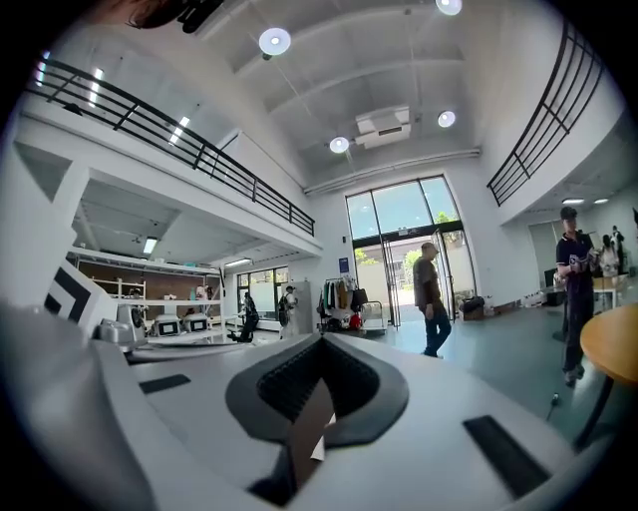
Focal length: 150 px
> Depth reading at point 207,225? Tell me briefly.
The camera depth at point 207,225 is 2.55 m.
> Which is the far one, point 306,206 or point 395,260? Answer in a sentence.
From the camera's viewpoint, the farther of point 306,206 and point 395,260 is point 306,206.
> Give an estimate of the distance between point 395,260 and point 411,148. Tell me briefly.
Straight-line distance, point 395,260 to point 411,148: 3.94 m.
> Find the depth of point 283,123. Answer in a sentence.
From the look of it, point 283,123 is 3.46 m from the camera.
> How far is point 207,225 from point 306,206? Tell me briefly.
The estimated distance from point 306,206 to point 207,225 is 3.41 m.
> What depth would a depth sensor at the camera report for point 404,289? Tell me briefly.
The camera sees point 404,289 at a depth of 4.08 m.
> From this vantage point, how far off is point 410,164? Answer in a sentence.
From the look of it, point 410,164 is 3.94 m from the camera.
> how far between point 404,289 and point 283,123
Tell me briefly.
distance from point 404,289 to point 283,123 is roughly 6.06 m
